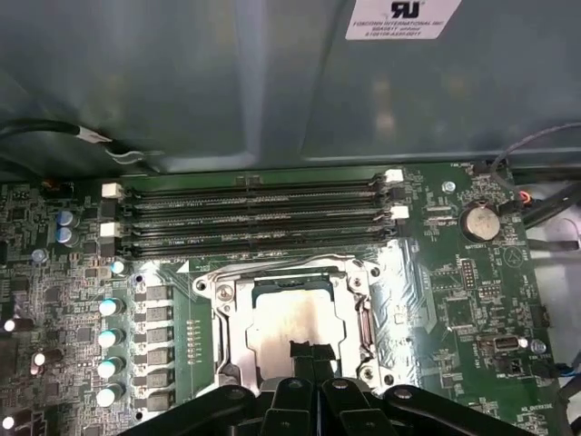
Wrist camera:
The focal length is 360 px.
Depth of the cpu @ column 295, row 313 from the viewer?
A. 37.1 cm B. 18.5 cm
B. 18.5 cm
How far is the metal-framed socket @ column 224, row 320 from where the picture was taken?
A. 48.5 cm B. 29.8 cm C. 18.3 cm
C. 18.3 cm
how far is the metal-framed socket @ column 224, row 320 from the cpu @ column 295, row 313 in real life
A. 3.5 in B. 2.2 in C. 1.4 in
C. 1.4 in
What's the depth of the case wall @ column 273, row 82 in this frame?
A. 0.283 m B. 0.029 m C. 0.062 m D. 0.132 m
D. 0.132 m
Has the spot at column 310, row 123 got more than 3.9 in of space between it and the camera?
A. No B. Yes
B. Yes
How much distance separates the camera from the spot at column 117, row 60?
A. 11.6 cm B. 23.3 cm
A. 11.6 cm
